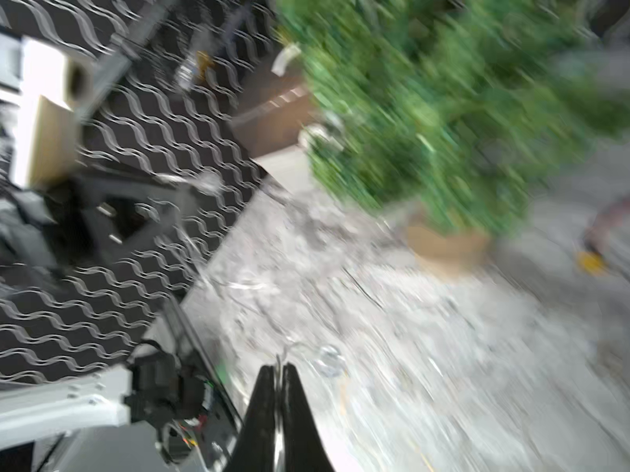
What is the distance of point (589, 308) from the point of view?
0.300m

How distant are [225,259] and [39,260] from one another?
0.484 meters

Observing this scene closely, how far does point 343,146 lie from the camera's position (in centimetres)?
20.8

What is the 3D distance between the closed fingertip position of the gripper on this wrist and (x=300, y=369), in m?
0.354

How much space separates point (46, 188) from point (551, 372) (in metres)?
0.456

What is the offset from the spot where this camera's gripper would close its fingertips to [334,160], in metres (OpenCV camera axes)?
(0.025, -0.106, 0.118)

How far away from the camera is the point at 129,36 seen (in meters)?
0.446

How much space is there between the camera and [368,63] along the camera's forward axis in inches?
7.03

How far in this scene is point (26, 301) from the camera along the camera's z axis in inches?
18.40

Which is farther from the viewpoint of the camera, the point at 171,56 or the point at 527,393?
the point at 171,56

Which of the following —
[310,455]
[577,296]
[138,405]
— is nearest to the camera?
[310,455]

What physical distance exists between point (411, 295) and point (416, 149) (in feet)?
0.806

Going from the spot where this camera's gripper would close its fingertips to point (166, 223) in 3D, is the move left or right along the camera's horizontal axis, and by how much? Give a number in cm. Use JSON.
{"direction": "left", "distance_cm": 11.2}

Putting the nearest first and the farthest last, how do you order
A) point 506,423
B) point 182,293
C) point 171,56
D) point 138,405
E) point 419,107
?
point 419,107, point 506,423, point 138,405, point 171,56, point 182,293

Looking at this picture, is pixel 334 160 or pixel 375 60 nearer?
pixel 375 60

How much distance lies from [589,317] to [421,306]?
0.151 m

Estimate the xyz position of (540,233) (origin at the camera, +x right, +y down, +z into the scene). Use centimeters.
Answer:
(26.5, -0.3, 35.0)

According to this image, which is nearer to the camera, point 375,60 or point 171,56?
point 375,60

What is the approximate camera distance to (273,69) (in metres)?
0.464

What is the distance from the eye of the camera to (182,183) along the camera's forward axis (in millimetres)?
205

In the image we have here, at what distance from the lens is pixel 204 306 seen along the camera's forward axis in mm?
604

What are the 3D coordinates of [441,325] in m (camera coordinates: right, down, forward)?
(0.156, 0.104, 0.354)

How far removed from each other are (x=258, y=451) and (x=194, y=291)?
67.3 cm

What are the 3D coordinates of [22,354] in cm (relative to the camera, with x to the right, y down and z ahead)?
(-61.5, 23.3, 48.7)

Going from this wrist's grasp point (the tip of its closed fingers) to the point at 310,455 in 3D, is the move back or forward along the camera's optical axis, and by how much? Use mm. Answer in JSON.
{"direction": "back", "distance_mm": 34}

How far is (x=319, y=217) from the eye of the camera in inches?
21.51

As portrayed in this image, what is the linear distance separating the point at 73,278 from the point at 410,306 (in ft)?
2.180
